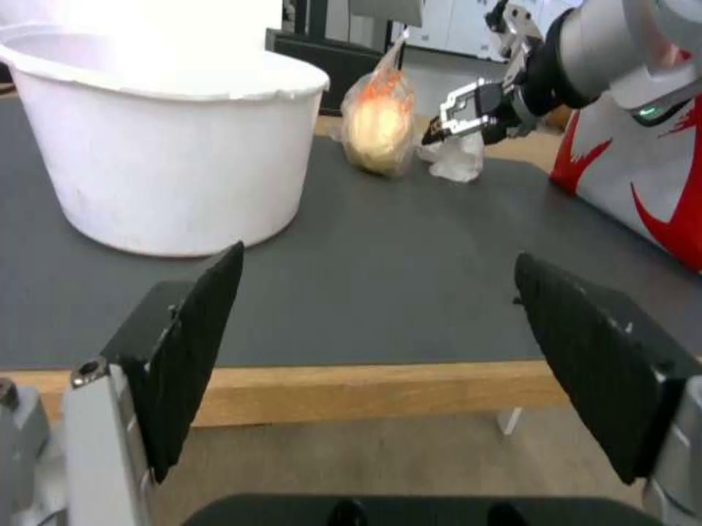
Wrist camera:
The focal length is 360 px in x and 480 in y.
Looking at this photo, what's the depth of the spot at pixel <344, 467>?
1. 660 mm
2. 1104 mm
3. 394 mm
4. 1849 mm
Answer: 2
Which one is closer up, the tissue at <457, 156> or the bowl at <167, 147>?
1. the bowl
2. the tissue
Answer: 1
Compute the depth of the bun bag at <380, 123> in camera coordinates.
1. 638 mm
2. 389 mm
3. 237 mm
4. 144 mm
Answer: 2
I'm trying to tell which is farther from the camera, the spot at pixel <427, 50> or the spot at pixel <327, 320>.
1. the spot at pixel <427, 50>
2. the spot at pixel <327, 320>
Answer: 1
Is the spot at pixel <349, 309> less than 410 mm out from the lens?
1. Yes
2. No
Answer: 1
